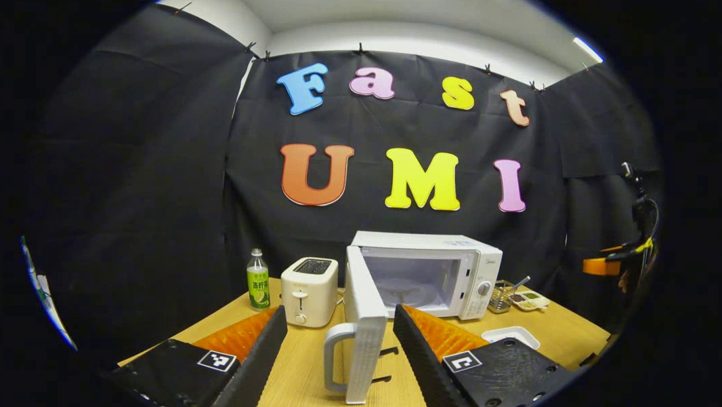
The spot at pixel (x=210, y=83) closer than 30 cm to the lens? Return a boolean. False
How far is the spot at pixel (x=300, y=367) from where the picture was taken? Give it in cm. 28.0 cm
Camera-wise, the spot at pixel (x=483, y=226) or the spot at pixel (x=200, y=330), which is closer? The spot at pixel (x=200, y=330)
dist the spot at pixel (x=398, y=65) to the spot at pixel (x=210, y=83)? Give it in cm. 88.9 cm
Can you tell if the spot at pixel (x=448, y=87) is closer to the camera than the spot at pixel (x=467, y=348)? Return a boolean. False
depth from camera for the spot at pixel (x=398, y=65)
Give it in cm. 89.4 cm
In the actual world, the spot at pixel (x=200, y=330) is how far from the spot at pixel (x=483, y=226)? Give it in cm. 106.7 cm
